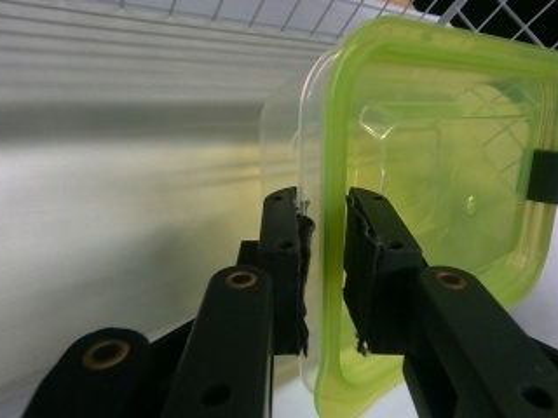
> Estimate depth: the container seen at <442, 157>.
16.6 centimeters
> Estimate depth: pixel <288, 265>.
7.6 centimeters
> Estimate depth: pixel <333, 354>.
10.0 centimeters
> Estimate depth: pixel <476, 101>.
16.7 centimeters
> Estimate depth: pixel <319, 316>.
9.7 centimeters
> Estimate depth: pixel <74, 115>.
14.6 centimeters
